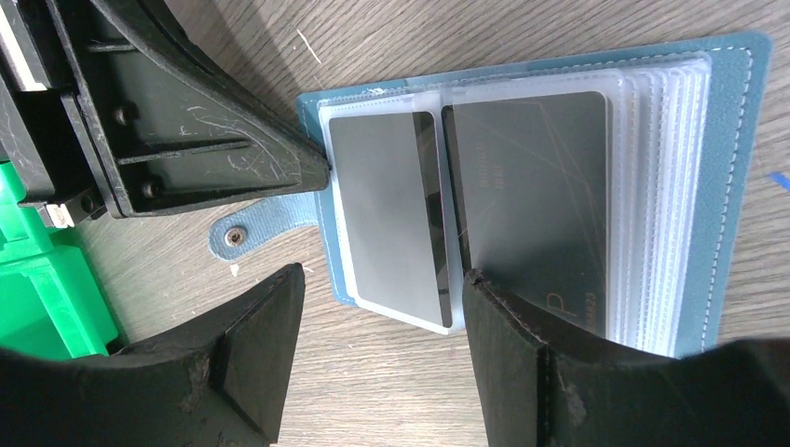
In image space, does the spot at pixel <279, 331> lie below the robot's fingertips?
yes
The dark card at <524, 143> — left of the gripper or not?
no
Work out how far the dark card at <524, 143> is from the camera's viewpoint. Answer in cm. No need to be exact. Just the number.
11
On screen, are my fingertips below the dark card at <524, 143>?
yes
